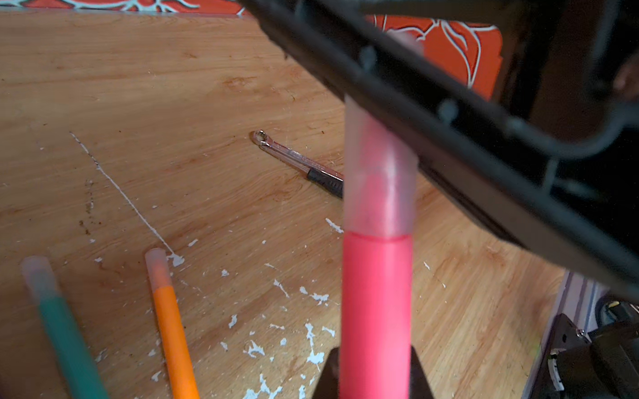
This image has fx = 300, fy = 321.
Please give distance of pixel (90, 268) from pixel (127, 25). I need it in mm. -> From pixel (90, 268) to pixel (127, 25) it is 342 millimetres.
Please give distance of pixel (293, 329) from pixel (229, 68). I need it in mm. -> From pixel (293, 329) to pixel (229, 68) it is 377 millimetres.
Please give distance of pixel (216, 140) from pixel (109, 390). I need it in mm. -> From pixel (216, 140) to pixel (109, 390) it is 255 millimetres.
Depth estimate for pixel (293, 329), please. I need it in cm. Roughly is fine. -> Pixel (293, 329) appears at a camera distance of 31 centimetres.
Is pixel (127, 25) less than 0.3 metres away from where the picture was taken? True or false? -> false
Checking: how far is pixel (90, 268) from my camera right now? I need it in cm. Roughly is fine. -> Relative to the camera, pixel (90, 268) sits at a depth of 29 centimetres.
